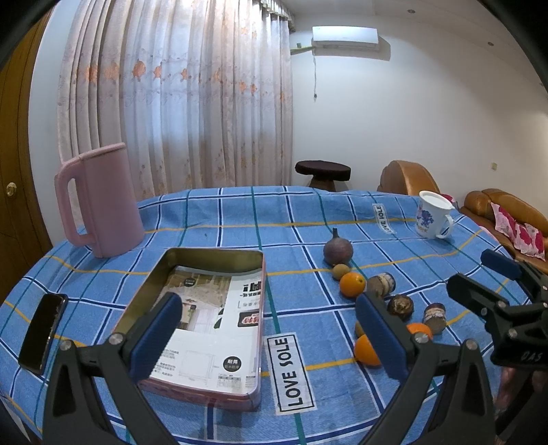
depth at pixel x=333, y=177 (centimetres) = 201
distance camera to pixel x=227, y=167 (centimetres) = 154
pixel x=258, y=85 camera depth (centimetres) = 161
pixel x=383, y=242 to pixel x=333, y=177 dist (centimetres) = 178
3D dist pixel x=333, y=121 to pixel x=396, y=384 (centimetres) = 265
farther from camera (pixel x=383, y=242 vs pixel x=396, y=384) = pixel x=383, y=242
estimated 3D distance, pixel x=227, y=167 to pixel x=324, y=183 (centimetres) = 104
